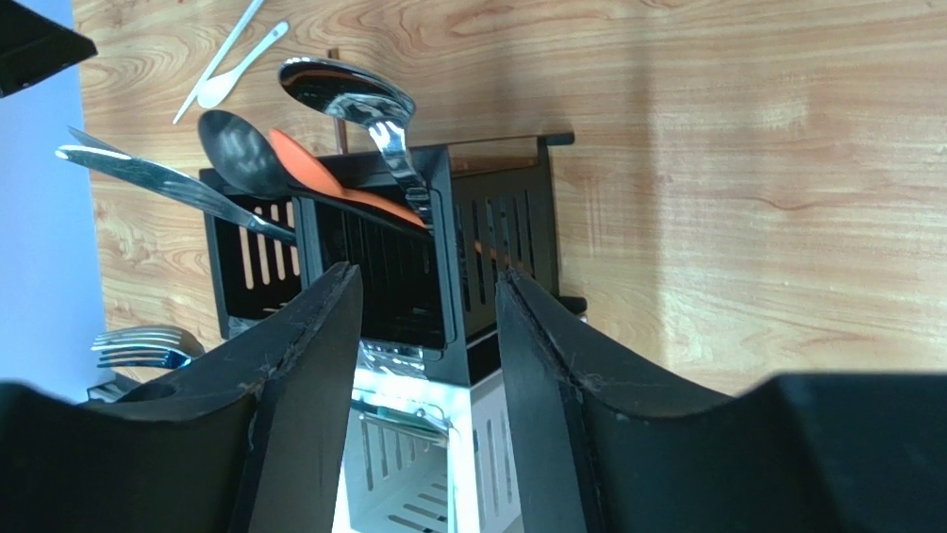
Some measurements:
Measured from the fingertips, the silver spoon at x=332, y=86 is 8.6 cm away.
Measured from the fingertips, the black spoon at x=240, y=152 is 17.5 cm away.
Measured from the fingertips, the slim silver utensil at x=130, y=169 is 25.4 cm away.
